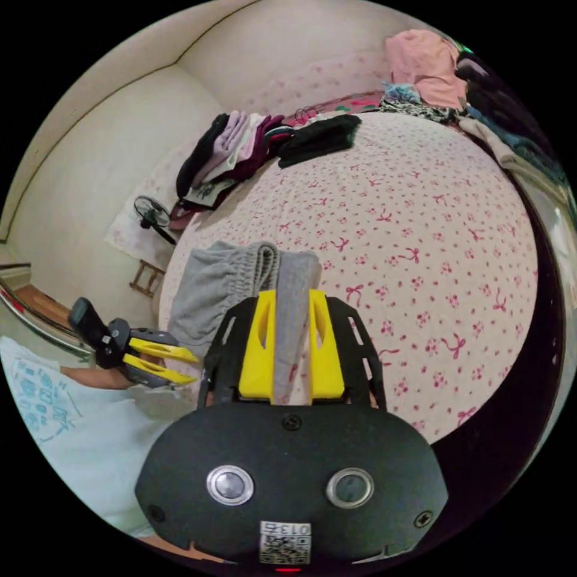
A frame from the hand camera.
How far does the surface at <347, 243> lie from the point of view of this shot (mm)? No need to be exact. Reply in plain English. The surface at <347, 243> is at a depth of 299 millimeters.
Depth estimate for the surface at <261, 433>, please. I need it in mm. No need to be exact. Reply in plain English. The camera is separated from the surface at <261, 433> by 42 millimeters.
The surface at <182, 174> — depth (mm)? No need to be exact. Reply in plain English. In camera coordinates, the surface at <182, 174> has a depth of 566 millimeters.
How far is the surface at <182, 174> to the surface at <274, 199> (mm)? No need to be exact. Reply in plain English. The real-world distance between the surface at <182, 174> and the surface at <274, 199> is approximately 510 millimeters.
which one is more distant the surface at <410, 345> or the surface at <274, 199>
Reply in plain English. Between the surface at <410, 345> and the surface at <274, 199>, the greater distance from the camera belongs to the surface at <274, 199>.
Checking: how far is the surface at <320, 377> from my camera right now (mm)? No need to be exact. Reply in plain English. The depth of the surface at <320, 377> is 65 millimeters.
